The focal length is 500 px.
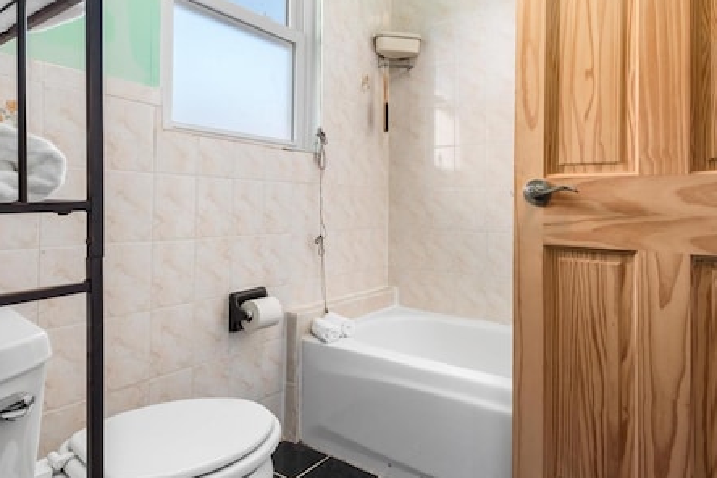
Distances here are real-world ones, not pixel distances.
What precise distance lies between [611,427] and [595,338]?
0.72 feet

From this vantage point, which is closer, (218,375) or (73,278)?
(73,278)

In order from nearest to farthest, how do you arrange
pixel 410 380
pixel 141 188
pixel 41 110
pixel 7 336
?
1. pixel 7 336
2. pixel 41 110
3. pixel 141 188
4. pixel 410 380

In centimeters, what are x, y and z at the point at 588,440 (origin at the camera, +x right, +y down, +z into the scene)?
(58, 51, 135)

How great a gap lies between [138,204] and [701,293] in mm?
1506

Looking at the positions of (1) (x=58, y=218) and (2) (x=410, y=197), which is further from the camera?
(2) (x=410, y=197)

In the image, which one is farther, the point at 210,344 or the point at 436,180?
the point at 436,180

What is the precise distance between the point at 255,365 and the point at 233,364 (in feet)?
0.38

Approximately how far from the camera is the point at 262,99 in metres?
2.05

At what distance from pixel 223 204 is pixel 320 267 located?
614mm

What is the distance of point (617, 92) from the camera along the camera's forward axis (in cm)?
125

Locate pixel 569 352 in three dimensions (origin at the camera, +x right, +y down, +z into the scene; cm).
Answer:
(55, 29, 136)

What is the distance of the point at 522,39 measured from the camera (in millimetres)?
1345

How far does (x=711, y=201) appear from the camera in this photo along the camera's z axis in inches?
45.6

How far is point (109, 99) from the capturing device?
4.58ft

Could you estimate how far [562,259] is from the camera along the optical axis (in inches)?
53.4

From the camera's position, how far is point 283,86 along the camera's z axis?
7.04ft

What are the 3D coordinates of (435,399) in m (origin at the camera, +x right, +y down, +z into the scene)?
(0.25, 0.53, 1.72)

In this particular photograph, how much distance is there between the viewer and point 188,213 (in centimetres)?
164

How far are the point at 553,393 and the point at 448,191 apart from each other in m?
1.28

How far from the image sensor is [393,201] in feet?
8.78

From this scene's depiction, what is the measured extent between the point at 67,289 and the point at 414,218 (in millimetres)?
2048

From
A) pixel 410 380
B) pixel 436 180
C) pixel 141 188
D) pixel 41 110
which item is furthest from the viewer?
pixel 436 180
